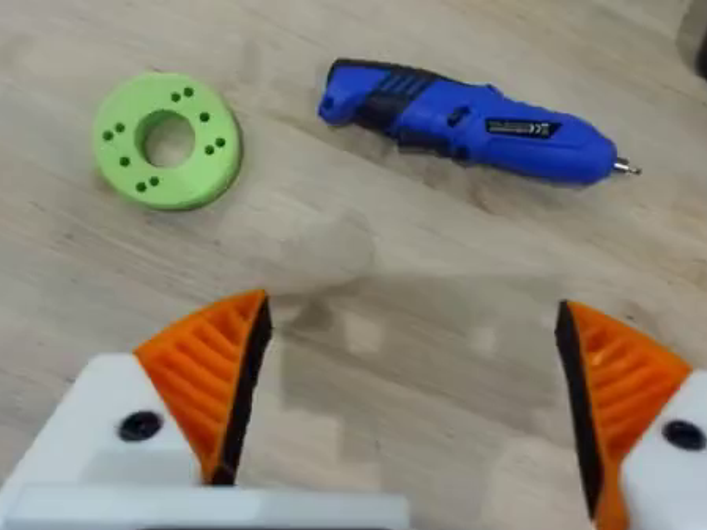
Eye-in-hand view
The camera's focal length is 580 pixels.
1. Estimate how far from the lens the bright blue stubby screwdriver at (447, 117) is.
0.373 metres
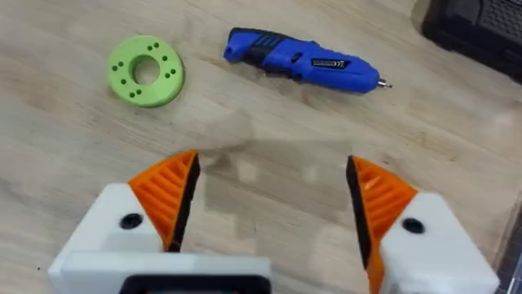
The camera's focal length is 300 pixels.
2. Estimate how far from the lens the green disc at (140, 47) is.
0.367 metres
